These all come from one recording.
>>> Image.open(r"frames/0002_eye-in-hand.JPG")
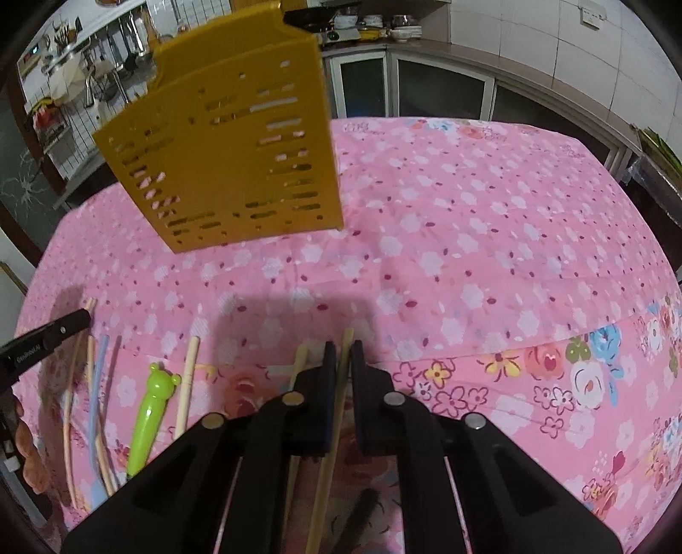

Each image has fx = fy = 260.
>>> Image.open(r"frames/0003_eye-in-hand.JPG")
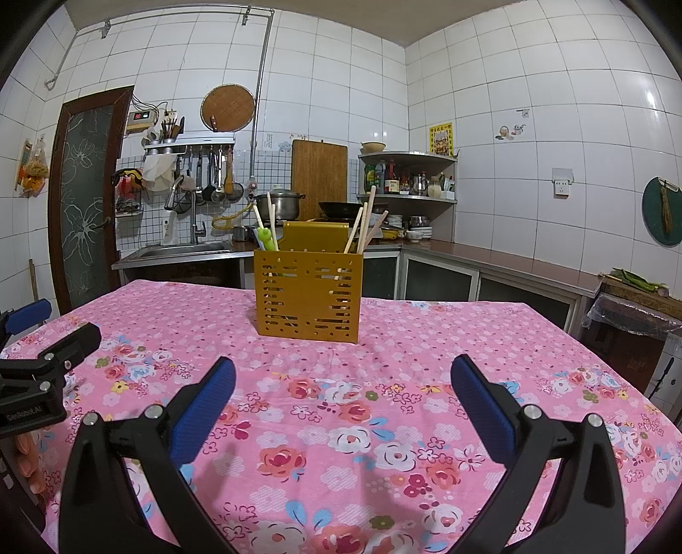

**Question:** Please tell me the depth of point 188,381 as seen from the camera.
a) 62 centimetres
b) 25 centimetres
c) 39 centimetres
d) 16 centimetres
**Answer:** b

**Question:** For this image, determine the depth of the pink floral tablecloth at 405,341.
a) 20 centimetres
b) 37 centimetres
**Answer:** b

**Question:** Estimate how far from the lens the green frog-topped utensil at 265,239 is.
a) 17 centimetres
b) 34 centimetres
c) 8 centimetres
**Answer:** b

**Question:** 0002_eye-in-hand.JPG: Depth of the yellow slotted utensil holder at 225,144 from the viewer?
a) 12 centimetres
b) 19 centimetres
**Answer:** a

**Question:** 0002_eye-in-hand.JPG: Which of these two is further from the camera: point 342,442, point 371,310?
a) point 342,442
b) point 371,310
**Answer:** b

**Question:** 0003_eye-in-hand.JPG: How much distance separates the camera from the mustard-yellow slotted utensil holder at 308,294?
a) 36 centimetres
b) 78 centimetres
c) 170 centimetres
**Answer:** a

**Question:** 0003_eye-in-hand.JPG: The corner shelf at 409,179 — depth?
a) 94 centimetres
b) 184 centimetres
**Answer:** b

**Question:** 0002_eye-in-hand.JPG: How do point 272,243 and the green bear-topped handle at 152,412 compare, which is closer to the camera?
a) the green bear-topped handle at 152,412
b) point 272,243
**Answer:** a

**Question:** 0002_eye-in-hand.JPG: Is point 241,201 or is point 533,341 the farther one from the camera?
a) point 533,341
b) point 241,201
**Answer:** b

